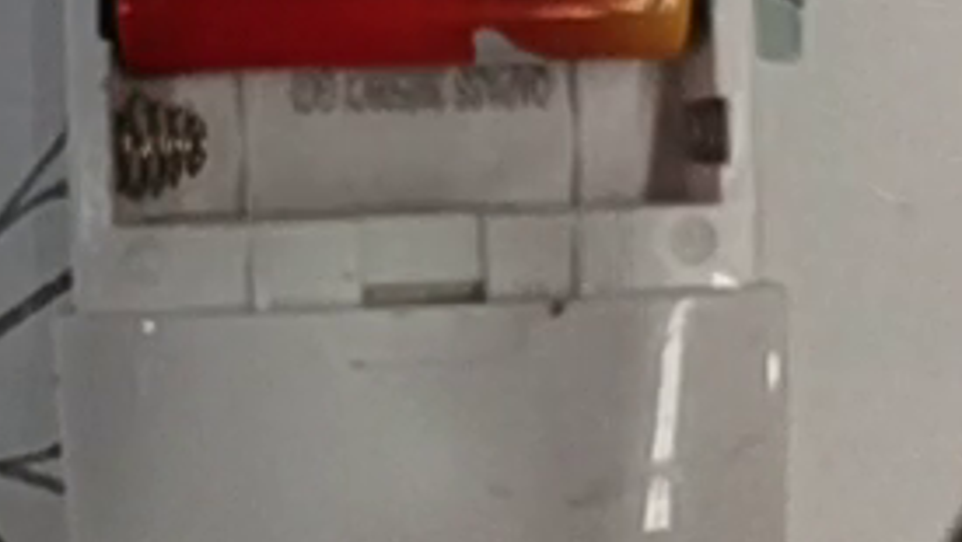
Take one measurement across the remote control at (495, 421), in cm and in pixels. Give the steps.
Real span ≈ 5.3 cm
Endpoints: (68, 421), (785, 421)
Apparent span = 785 - 68 = 717 px
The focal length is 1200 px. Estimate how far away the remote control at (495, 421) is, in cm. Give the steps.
Distance = focal length · real span / apparent span = 1200 · 5.3 / 717 = 8.9 cm
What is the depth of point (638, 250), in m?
0.086
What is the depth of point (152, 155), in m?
0.088
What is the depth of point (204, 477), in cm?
8.2
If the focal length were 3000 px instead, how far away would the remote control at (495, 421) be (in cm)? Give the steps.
Distance = focal length · real span / apparent span = 3000 · 5.3 / 717 = 22.2 cm
